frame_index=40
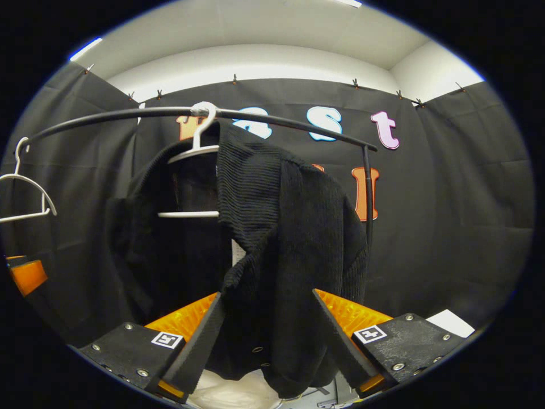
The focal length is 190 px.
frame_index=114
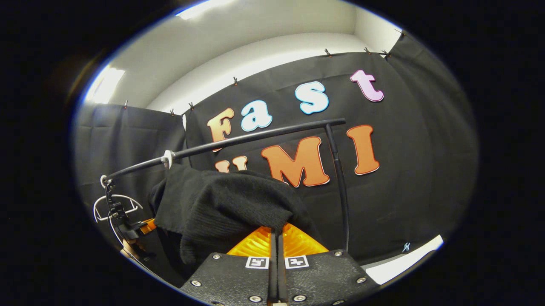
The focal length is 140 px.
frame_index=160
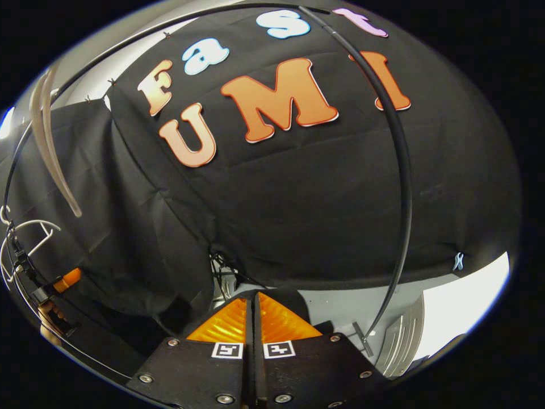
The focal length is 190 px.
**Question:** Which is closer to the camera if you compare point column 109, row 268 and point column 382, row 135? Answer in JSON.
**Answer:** {"answer": "point column 382, row 135"}

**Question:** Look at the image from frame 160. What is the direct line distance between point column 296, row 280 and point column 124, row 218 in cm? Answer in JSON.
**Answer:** {"answer_cm": 120.8}

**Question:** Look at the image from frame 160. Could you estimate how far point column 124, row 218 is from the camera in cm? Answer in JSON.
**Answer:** {"answer_cm": 82.8}

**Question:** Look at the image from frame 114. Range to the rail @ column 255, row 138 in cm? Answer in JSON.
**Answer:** {"answer_cm": 31.6}

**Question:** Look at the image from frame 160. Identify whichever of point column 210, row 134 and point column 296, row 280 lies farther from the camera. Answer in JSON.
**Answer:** {"answer": "point column 296, row 280"}

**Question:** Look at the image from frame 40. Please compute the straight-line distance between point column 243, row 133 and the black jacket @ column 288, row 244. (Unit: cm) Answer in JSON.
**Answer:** {"answer_cm": 17.2}

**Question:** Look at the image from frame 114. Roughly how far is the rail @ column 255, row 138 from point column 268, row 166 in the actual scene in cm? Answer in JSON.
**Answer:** {"answer_cm": 60.6}

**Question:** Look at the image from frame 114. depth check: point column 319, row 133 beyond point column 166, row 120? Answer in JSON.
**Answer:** {"answer": false}

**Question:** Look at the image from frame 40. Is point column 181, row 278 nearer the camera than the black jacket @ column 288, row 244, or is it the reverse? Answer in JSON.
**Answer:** {"answer": "black jacket @ column 288, row 244"}

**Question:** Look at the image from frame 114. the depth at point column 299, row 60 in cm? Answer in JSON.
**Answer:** {"answer_cm": 88.9}

